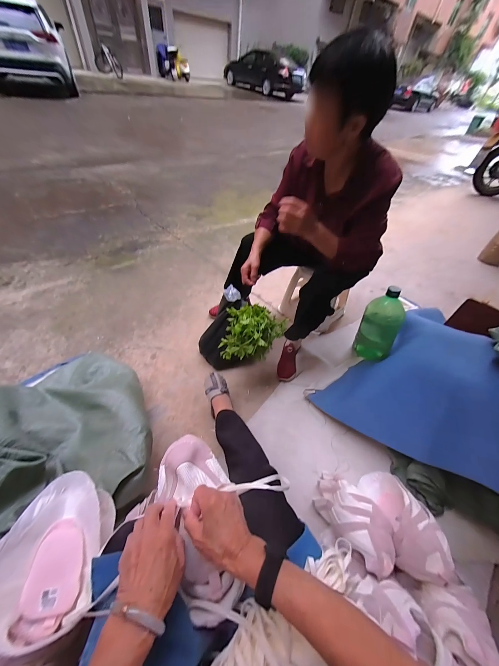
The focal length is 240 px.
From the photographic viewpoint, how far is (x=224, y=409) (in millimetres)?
845

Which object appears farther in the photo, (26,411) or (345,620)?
(26,411)

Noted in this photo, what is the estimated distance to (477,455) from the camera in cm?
67.8

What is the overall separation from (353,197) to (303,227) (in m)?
0.23

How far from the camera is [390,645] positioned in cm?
23.8

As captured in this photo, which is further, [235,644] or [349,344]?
[349,344]

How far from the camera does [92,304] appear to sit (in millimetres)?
1395

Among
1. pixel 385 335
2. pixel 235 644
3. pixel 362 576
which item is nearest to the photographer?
pixel 235 644

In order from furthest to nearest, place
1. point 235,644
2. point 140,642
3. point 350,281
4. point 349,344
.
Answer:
point 349,344 → point 350,281 → point 235,644 → point 140,642

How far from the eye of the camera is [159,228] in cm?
213.7

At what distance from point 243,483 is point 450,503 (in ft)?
2.31

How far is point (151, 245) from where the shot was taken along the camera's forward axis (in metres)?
1.84

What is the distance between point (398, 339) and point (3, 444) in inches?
56.12

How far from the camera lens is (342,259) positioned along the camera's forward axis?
0.81 m

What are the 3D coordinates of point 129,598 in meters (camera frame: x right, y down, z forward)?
(-0.136, 0.301, 0.275)

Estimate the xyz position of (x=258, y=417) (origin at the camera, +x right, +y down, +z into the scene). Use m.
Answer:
(0.036, 0.324, 0.931)

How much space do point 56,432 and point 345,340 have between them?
122.6 centimetres

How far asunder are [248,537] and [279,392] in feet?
2.23

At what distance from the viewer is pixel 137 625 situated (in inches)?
10.22

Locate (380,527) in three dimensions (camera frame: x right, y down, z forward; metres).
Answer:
(0.314, 0.467, 0.581)

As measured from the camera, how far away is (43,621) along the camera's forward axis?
38.9 centimetres

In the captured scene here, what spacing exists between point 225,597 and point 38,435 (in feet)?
2.13

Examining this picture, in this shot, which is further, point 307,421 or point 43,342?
point 43,342
